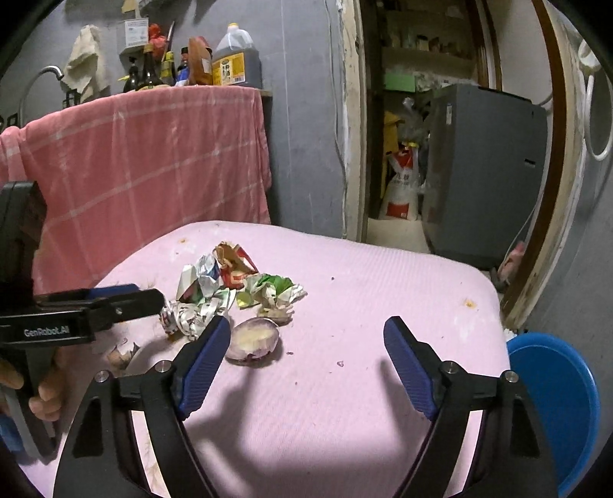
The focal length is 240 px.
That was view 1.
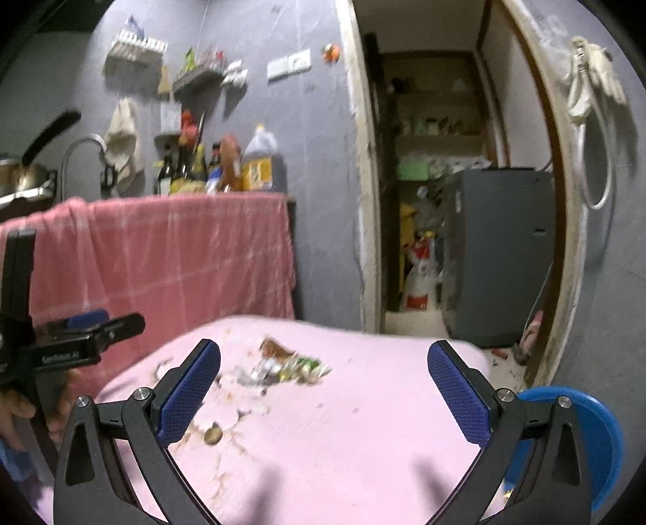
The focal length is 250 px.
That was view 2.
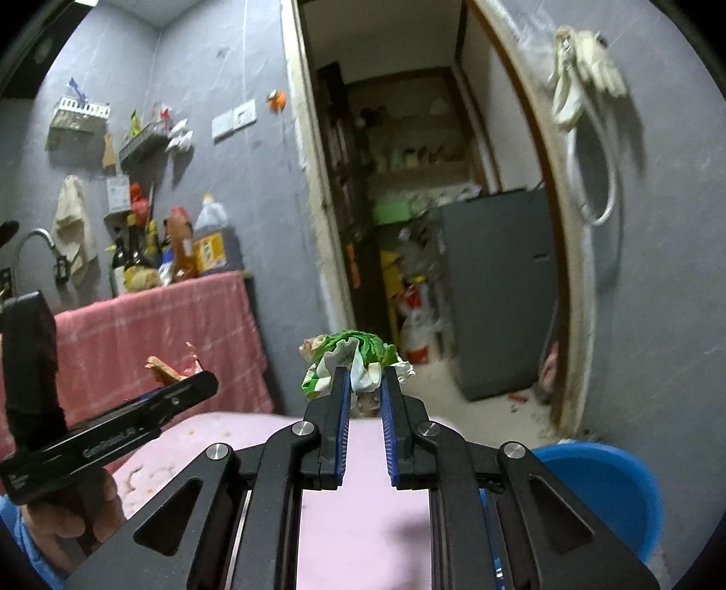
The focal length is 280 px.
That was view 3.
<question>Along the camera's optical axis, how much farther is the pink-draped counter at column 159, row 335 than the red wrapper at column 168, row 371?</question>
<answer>25.5 centimeters</answer>
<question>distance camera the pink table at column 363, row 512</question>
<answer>19.9 centimeters</answer>
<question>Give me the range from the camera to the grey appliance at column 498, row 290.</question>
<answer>99.8 centimeters</answer>
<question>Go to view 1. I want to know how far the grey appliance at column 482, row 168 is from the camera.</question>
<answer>70.7 centimeters</answer>
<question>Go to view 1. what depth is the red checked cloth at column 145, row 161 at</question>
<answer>28.4 centimeters</answer>
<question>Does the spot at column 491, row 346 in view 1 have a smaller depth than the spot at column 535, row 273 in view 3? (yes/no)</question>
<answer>yes</answer>
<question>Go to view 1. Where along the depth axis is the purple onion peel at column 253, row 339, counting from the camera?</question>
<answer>14.8 centimeters</answer>
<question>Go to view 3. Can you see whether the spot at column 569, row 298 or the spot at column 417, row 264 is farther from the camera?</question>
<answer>the spot at column 417, row 264</answer>
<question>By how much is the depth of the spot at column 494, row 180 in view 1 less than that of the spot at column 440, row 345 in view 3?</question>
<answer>94.1 centimeters</answer>
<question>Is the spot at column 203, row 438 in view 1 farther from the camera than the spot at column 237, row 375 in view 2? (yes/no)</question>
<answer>no</answer>
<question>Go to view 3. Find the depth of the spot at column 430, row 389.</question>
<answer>133.6 centimeters</answer>
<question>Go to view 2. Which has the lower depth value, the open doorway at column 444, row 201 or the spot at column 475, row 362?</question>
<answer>the spot at column 475, row 362</answer>
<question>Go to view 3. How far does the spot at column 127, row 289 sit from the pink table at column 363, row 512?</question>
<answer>86.3 centimeters</answer>
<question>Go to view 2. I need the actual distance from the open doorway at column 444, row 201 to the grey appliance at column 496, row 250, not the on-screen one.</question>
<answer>52.8 centimeters</answer>
